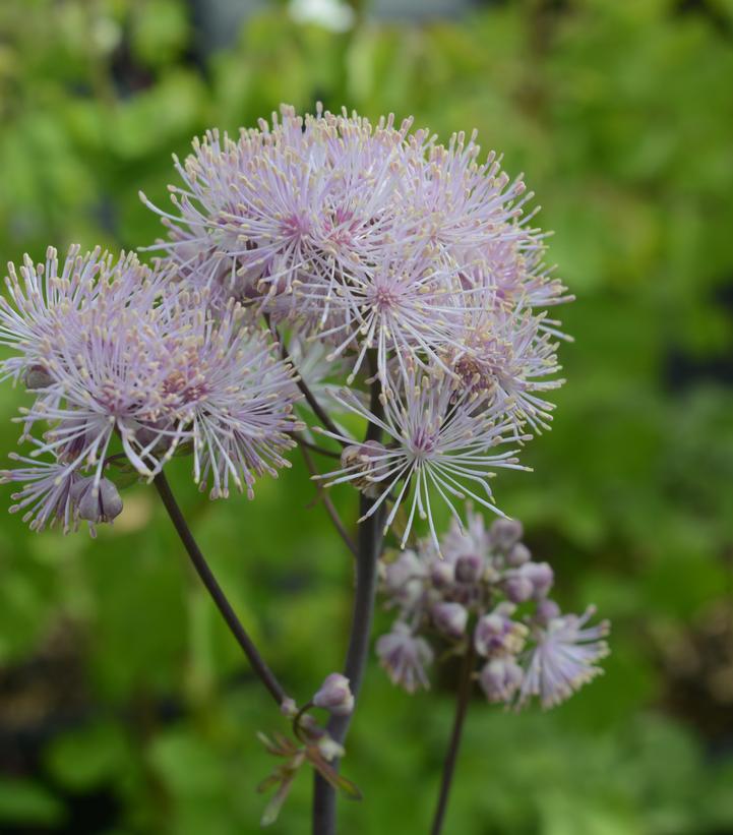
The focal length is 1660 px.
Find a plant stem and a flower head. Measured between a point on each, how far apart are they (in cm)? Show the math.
Plant stem: at (218, 591), depth: about 29.2 cm
Flower head: at (429, 446), depth: about 28.7 cm
Difference across the image: about 4.5 cm
Depth difference = 29.2 - 28.7 = 0.5 cm
Distance = sqrt(difference across the image^2 + depth difference^2) = sqrt(4.5^2 + 0.5^2) = 4.5 cm
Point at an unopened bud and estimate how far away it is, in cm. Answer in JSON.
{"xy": [365, 465], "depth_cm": 28.4}
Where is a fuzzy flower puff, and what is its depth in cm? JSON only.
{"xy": [384, 286], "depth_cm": 28.7}
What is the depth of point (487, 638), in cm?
31.7
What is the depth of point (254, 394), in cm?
28.5
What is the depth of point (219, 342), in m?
0.281
